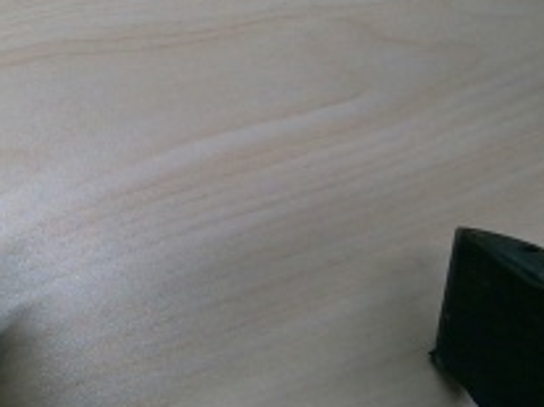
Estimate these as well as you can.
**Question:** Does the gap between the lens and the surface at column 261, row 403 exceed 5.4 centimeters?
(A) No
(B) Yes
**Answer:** B

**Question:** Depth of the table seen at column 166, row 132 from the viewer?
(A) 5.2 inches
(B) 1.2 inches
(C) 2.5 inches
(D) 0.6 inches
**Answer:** A

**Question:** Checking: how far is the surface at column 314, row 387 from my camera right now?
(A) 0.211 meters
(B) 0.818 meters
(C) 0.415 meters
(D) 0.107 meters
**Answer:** D

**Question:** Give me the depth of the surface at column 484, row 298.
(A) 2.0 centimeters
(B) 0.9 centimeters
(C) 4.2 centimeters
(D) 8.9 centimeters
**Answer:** D

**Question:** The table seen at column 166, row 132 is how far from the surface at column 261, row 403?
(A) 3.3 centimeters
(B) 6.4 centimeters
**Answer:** B

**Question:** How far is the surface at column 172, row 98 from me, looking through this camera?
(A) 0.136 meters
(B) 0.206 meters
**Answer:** A

